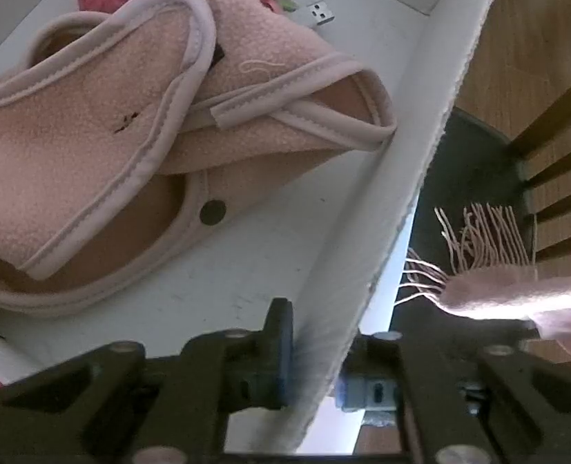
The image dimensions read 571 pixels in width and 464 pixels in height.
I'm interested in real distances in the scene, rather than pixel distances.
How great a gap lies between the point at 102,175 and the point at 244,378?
95mm

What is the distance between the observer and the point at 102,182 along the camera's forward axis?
160mm

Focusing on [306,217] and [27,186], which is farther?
[306,217]

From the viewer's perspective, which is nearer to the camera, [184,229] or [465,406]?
[465,406]

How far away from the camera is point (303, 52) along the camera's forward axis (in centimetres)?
15.6

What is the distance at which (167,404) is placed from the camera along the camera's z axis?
7.2 cm

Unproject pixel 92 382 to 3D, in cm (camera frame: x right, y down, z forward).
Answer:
(-3.0, 2.4, 7.5)

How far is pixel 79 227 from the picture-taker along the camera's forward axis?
0.157 m

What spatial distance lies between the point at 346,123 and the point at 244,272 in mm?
85

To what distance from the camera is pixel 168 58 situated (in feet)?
0.498

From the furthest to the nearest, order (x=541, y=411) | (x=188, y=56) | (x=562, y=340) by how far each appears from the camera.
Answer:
(x=562, y=340), (x=188, y=56), (x=541, y=411)

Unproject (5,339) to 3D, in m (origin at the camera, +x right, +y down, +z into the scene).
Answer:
(-0.114, 0.045, 0.187)

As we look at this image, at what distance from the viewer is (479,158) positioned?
2.051ft

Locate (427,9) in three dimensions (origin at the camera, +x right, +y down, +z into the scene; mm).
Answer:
(84, -132, 281)

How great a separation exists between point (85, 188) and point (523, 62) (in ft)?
4.646

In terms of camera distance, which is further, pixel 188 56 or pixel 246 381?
pixel 188 56

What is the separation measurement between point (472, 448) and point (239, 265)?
16.9 centimetres

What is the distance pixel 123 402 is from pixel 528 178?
66.4 cm

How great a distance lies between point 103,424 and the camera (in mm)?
68

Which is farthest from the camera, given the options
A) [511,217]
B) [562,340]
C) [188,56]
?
[511,217]

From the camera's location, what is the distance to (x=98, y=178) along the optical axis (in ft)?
0.527

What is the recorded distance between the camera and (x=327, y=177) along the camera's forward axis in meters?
0.239

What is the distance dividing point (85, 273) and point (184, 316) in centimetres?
4.7
